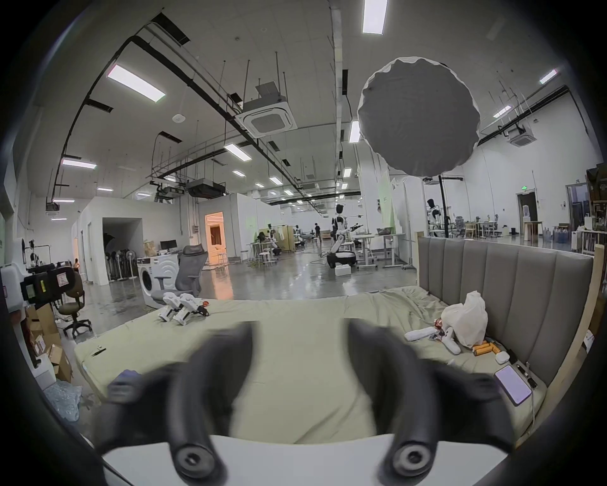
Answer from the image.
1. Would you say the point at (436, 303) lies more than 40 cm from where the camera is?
yep
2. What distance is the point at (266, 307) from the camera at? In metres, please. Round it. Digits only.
1.14
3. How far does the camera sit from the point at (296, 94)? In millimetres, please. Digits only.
4271
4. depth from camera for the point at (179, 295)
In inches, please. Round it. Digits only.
64
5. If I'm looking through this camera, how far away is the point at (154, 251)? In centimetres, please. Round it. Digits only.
222
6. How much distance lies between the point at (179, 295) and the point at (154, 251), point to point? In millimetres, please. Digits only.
1234
